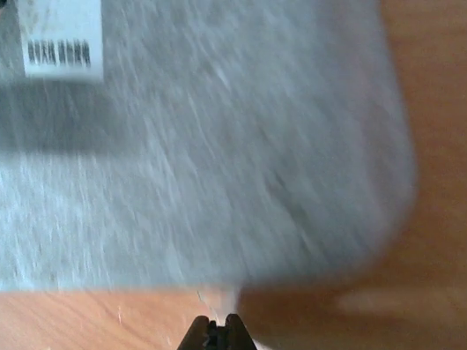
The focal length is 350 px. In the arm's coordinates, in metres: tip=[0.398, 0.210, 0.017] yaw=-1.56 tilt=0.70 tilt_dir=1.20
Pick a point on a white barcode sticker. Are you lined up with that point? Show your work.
White barcode sticker: pixel (60, 30)
Where the gripper would land if it went straight down: (232, 316)
Offset right in the image ≈ -0.011 m
Offset up in the image ≈ 0.071 m
Image right, in the arm's axes = (cos(yaw), sin(yaw)) = (cos(-1.56), sin(-1.56)) = (0.011, -1.000)
Image up, in the arm's axes = (-sin(yaw), cos(yaw)) = (1.000, 0.011)
Move = offset right × image right + offset up × image up = -0.011 × (0.011, -1.000) + 0.071 × (1.000, 0.011) = (0.071, 0.012) m
Target = tip + move = (0.398, 0.210) + (0.071, 0.012) = (0.469, 0.222) m
Length of the move = √(0.071² + 0.012²) = 0.072 m
Lined up (within 0.02 m)? 0.072 ≥ 0.02, so no
